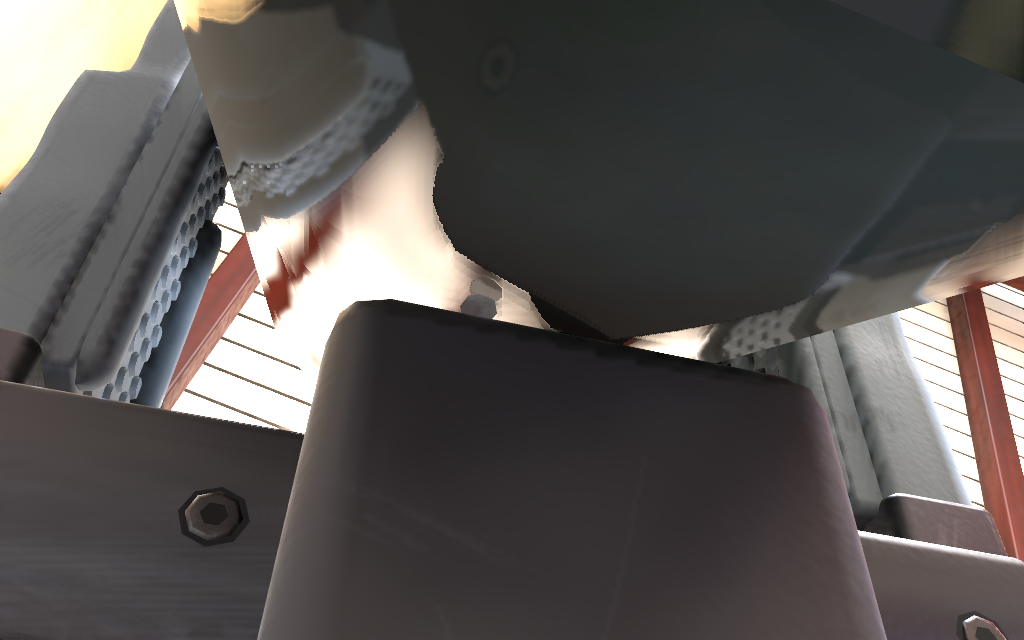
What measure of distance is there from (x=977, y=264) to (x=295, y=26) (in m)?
0.029

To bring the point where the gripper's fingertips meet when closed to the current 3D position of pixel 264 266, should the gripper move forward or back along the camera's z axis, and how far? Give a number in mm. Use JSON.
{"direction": "back", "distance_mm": 37}

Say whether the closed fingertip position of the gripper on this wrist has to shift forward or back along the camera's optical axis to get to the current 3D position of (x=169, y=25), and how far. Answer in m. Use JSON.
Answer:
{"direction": "back", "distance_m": 0.029}

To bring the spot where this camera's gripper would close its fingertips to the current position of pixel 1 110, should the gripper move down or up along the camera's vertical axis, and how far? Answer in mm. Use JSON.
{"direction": "up", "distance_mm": 474}

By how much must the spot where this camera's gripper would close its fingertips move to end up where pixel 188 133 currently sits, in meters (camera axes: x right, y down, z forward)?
(-0.035, 0.009, -0.042)

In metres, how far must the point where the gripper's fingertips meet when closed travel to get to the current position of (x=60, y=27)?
2.636

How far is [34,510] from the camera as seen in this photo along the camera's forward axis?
0.065 m

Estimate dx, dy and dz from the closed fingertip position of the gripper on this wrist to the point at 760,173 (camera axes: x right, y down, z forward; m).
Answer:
(0.012, 0.027, -0.124)

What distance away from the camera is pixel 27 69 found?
2.353 m

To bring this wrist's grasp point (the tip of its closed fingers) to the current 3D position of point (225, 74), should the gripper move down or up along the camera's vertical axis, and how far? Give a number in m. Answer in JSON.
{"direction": "down", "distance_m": 0.017}

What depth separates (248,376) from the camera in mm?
2391

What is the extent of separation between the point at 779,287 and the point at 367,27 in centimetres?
2.2

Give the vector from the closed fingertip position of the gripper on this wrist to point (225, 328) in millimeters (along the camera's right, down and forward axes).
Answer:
(-727, 53, 2290)

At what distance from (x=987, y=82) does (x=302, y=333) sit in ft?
0.380

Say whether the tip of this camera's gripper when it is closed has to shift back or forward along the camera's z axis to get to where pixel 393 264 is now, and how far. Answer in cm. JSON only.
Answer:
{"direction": "back", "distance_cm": 9.2}

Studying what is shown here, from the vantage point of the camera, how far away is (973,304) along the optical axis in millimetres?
3499

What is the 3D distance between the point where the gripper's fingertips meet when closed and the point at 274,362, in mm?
2374

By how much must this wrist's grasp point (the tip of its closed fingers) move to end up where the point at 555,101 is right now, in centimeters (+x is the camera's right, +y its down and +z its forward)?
(0.5, 2.4, -12.4)

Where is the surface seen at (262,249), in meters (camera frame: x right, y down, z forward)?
(-0.028, -0.008, 0.107)

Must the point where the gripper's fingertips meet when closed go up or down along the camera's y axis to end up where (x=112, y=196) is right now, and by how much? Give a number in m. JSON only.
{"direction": "down", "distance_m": 0.018}
